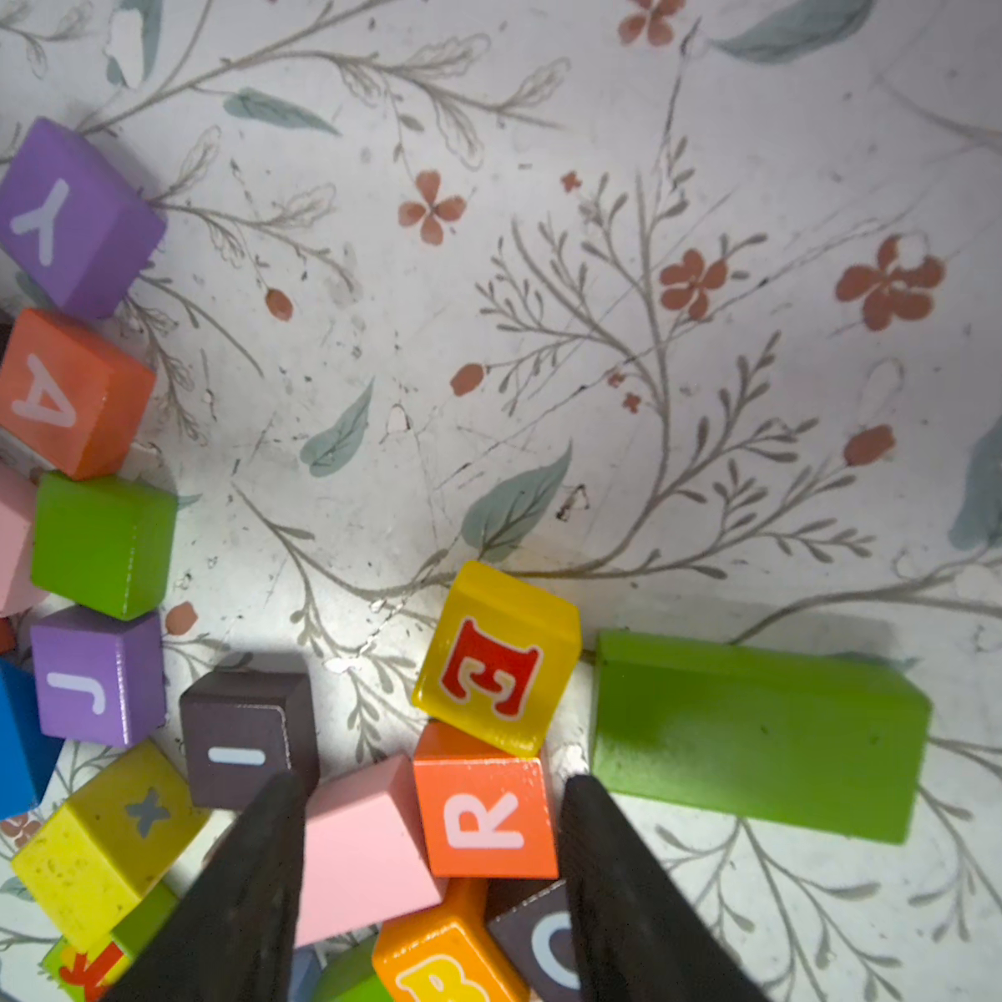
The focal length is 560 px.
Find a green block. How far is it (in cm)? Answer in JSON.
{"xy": [748, 732], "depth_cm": 11.2}
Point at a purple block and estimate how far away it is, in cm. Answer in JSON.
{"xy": [68, 217], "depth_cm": 13.1}
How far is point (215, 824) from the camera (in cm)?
16.5
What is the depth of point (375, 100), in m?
0.13
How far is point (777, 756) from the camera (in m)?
0.11
